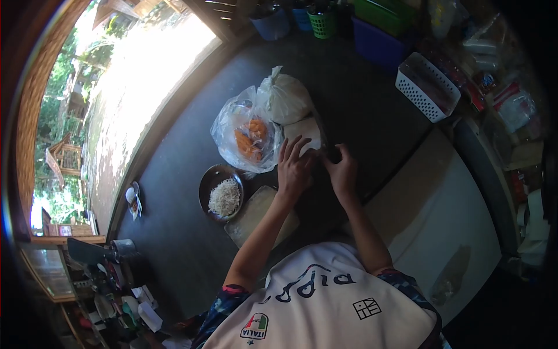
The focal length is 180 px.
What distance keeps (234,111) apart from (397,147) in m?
0.522

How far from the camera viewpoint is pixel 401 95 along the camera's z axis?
429 mm

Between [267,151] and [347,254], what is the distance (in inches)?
14.51

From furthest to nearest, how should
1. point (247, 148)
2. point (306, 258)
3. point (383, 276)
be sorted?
point (247, 148), point (306, 258), point (383, 276)

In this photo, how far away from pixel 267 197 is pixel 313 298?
320 mm

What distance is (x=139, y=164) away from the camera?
0.737 m

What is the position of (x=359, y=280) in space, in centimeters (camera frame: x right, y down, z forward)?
(15.4, 20.0, 28.8)

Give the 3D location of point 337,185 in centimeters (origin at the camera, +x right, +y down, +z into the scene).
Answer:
(13.4, 1.5, 41.7)

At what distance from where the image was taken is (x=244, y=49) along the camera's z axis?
2.109 ft

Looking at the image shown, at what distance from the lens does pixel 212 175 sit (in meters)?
0.577

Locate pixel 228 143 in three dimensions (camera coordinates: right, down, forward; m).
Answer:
(-0.141, -0.096, 0.454)

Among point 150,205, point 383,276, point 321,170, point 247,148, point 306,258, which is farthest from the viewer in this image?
point 150,205

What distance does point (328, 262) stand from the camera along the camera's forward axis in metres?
0.390

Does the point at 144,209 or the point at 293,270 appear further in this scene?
the point at 144,209

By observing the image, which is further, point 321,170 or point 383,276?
point 321,170

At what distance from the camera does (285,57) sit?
56.5cm

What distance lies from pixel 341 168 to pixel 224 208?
1.206 feet

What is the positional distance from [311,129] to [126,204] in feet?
3.701

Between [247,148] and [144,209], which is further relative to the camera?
[144,209]

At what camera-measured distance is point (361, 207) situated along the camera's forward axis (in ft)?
1.366

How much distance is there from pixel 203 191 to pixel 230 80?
0.460m

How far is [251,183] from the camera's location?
0.552 meters

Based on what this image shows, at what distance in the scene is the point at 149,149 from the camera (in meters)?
0.739
